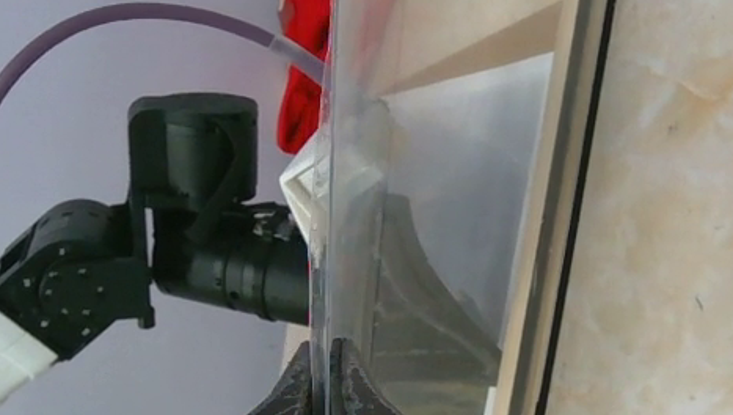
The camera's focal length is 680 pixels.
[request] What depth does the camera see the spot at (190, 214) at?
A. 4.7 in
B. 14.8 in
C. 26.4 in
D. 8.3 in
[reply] B
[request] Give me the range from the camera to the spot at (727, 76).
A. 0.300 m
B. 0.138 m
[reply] A
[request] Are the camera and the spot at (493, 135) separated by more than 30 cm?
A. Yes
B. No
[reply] A
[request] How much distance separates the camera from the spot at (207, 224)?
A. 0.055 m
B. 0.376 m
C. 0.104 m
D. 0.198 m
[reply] B
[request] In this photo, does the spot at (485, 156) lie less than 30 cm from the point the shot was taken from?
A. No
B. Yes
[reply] A
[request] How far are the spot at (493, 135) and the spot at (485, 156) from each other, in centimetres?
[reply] 1.4 cm
